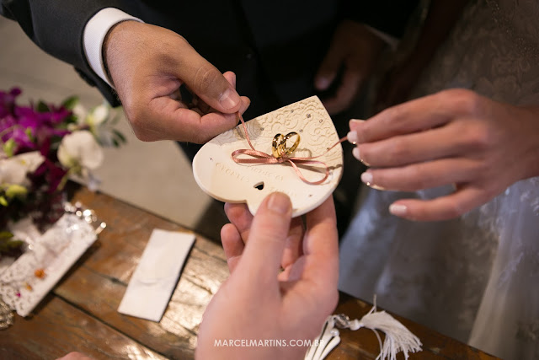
When the white napkin and the white dress shirt cuff are compared by camera distance, the farther is the white napkin.
Straight-line distance, the ribbon knot seen at column 281, row 154 to the white napkin seen at column 156, row 275: 16.7 cm.
The camera sees the heart-shaped ring holder at a depth of 31.9 cm.
The ribbon knot is at a depth of 31.2 cm.
From one end to the other, the heart-shaped ring holder is roughly 11.4 cm.
The overall length of the ribbon knot works out to 7.2 cm.
